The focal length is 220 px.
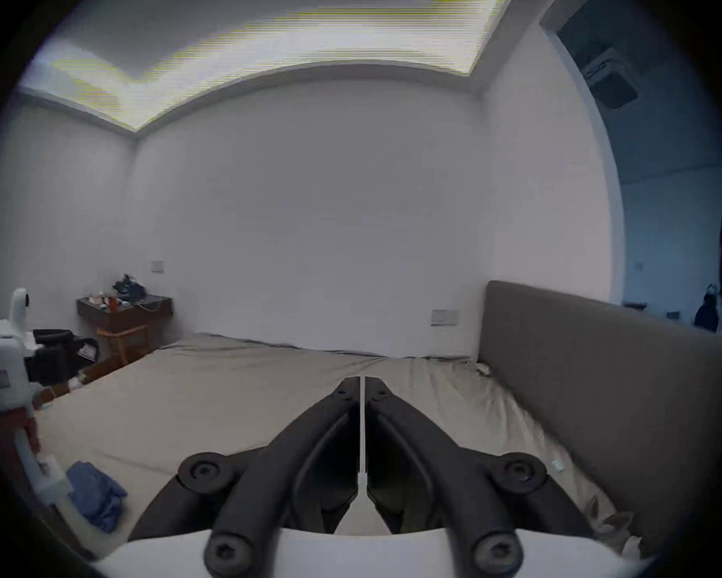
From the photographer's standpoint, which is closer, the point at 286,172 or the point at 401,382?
the point at 401,382

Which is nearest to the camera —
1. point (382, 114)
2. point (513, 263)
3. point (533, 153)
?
point (533, 153)

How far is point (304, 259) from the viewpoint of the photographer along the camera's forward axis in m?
1.290

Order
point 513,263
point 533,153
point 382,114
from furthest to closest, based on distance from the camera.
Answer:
point 382,114
point 513,263
point 533,153

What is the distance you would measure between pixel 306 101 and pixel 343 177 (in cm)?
68.2

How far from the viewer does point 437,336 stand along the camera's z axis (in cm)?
130.5

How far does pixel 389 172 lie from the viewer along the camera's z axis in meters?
1.201

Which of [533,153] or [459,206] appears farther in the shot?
[459,206]

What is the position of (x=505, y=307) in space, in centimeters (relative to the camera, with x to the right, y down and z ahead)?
(73.8, 9.7, 99.7)

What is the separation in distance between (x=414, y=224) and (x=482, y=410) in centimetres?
101.4

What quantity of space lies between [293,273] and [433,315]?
87.4 centimetres

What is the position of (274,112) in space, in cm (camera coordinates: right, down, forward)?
(-60.1, -122.5, 117.0)

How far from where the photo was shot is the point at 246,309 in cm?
135.1

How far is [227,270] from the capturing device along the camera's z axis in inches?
52.14

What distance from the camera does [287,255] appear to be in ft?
4.235

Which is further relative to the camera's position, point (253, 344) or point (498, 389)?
point (253, 344)

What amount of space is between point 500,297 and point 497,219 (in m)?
0.506

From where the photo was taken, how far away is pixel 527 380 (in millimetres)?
726

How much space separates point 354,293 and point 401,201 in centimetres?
60.1

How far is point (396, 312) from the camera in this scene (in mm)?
1300

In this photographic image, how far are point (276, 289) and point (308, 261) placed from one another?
274mm

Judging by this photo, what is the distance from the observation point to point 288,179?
4.043 feet

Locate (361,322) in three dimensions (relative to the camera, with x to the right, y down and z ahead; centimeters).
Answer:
(0.3, 20.0, 131.9)
